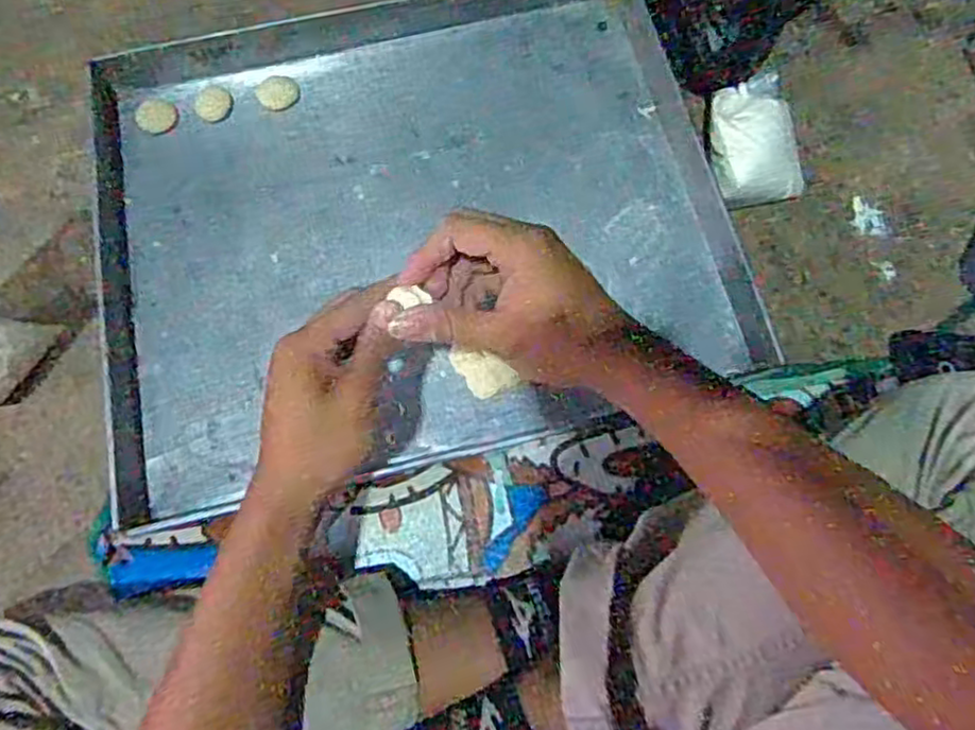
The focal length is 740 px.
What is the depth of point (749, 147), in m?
0.643
